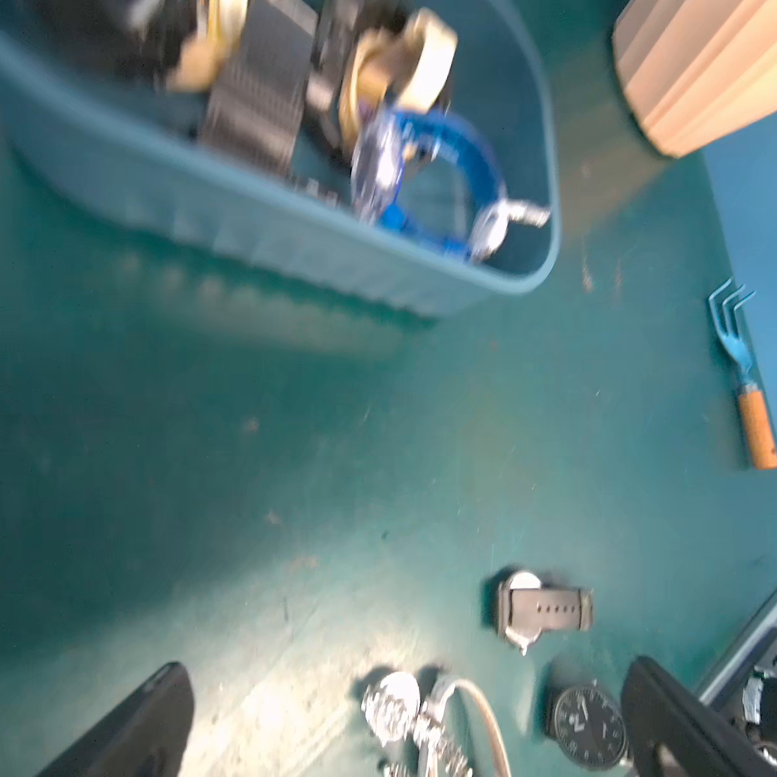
The TCP reaches the black-dial watch at (592, 728) after a tool-frame translation of 103 millimetres to the right, 168 millimetres down and 79 millimetres forward.
In the plane perpendicular to the gripper's axis, the tool must move to align with the blue watch at (440, 173) by 20 millimetres to the right and 90 millimetres up.
The grey-strapped watch at (541, 609) lies roughly 176 millimetres from the fingertips.
